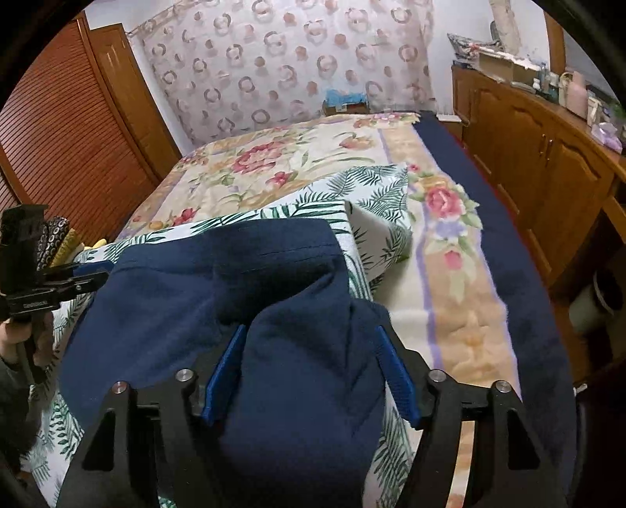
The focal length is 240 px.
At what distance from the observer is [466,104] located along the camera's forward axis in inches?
44.05

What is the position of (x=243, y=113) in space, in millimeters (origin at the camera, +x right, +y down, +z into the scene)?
(-600, -1287, 1693)

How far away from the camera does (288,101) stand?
1609 millimetres

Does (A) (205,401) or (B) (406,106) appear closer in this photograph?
(A) (205,401)

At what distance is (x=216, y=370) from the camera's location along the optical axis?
0.265 ft

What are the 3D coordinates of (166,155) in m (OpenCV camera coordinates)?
(-0.998, -0.746, 1.289)

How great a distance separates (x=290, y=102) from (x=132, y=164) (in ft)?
4.220

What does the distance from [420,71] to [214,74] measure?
1.623 meters

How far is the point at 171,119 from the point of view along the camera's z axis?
164.9 centimetres

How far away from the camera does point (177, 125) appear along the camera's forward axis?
171.8 centimetres

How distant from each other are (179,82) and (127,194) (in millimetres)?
1295

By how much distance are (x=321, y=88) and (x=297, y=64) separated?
11.06 inches

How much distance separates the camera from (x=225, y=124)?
5.785 ft

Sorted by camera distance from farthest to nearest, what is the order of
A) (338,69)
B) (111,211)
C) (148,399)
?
(338,69), (111,211), (148,399)

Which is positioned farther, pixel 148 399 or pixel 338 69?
pixel 338 69

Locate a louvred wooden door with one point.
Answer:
[67, 149]

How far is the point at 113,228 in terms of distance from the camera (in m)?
0.864

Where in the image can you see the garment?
(219, 281)

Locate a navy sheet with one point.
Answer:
[509, 254]

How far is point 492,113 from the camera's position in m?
0.875
